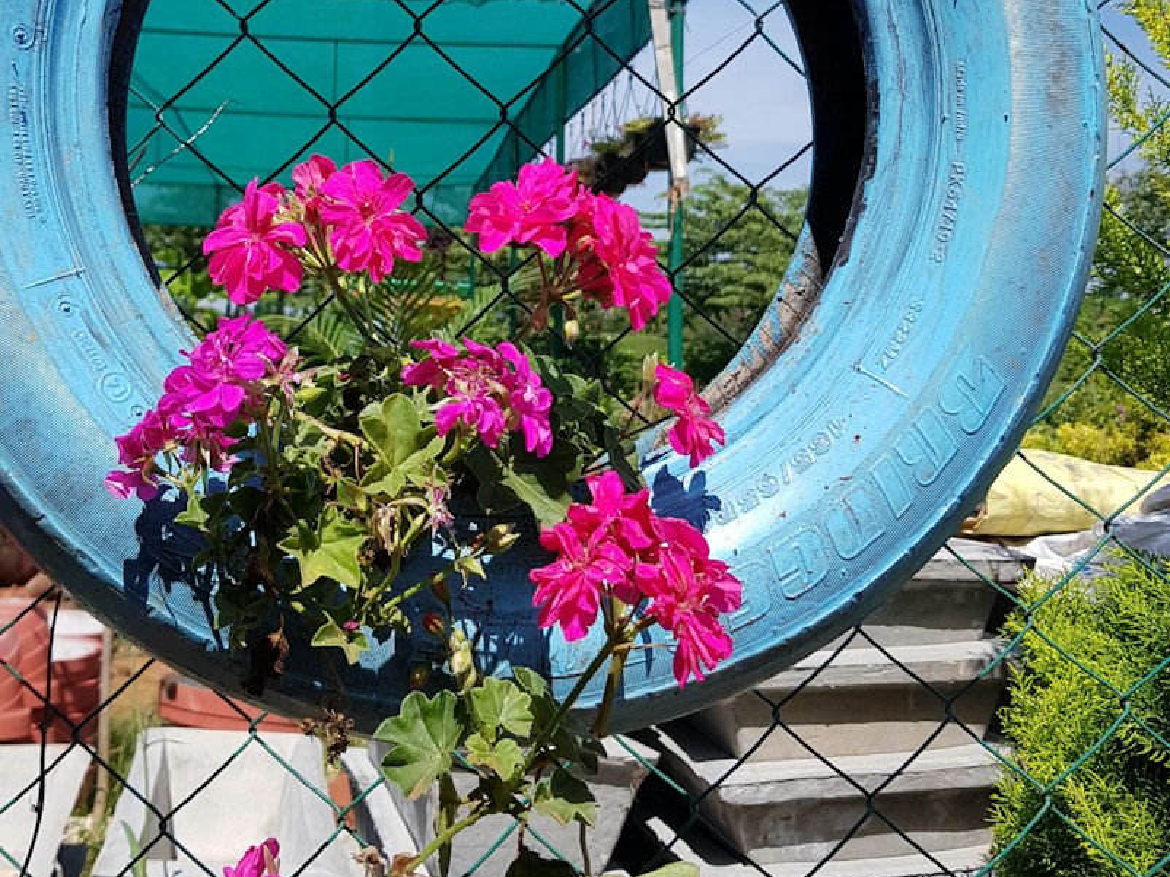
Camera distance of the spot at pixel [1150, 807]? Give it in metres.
1.22 m
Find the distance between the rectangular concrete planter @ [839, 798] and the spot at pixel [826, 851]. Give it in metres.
0.06 m
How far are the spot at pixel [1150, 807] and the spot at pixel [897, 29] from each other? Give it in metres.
0.53 m
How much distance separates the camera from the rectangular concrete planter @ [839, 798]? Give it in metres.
1.53 m
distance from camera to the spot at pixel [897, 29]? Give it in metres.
0.96 m
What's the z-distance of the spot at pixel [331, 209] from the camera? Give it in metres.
0.89 m
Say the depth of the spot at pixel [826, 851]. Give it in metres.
1.56 m
